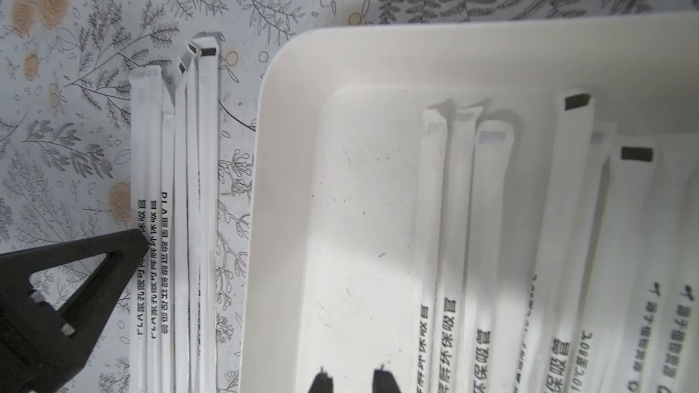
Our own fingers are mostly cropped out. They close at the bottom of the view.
Operator: For the white storage box at pixel (680, 71), what's the left/right correction for the gripper, in centimetres?
Robot: Right: 10.8 cm.
Operator: Where is the white storage box at pixel (680, 71) vertically relative to where my hand is pointing, in the wrist camera image, in centimetres?
Robot: Up: 8.1 cm.
Operator: What's the along-axis gap between the gripper tips and the white storage box at pixel (680, 71), in centimetres?
Robot: ~4.9 cm.
